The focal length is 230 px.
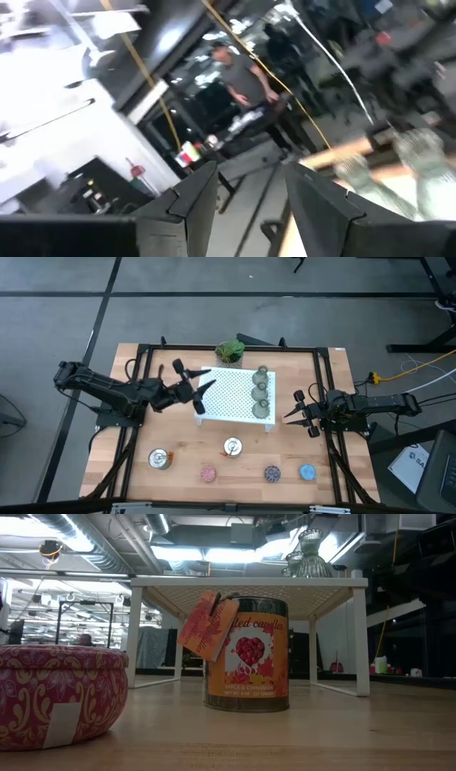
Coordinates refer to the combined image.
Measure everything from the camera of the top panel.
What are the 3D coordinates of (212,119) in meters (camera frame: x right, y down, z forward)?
(-0.280, -0.182, 3.726)

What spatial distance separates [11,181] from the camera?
2.841 metres

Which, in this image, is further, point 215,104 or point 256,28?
point 215,104

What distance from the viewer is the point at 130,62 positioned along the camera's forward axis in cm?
376.6

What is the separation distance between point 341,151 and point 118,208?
8.040 feet

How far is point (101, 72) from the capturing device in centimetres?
337.8

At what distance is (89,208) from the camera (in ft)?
7.674

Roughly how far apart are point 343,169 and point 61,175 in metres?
3.904

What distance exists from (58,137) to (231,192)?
2.619 m

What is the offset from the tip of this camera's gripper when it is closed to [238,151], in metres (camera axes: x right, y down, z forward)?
(0.144, 0.337, 3.857)

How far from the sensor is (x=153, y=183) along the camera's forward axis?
13.169 ft

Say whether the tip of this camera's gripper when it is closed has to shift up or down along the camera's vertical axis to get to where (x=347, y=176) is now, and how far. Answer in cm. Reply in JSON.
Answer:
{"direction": "down", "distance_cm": 3.6}

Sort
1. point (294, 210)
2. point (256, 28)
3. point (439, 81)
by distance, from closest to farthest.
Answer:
point (294, 210), point (439, 81), point (256, 28)

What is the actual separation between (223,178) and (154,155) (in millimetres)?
1439

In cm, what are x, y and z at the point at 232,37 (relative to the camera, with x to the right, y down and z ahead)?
(3.6, -132.4, 329.2)

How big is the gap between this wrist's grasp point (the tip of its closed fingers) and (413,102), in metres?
0.416

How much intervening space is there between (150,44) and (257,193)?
2.773 metres

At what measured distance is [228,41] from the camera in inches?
132.42

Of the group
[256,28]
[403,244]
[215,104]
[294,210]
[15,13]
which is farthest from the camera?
[215,104]

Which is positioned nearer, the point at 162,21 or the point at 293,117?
the point at 293,117

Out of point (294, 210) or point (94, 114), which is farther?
point (94, 114)

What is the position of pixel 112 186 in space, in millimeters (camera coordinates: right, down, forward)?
(-1384, 650, 2709)

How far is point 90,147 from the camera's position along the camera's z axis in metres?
3.569

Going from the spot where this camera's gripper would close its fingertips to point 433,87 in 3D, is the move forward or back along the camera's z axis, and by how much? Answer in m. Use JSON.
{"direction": "forward", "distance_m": 0.258}

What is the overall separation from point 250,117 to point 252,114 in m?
0.056

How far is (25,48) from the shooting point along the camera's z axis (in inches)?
95.28

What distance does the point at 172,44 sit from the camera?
11.596ft
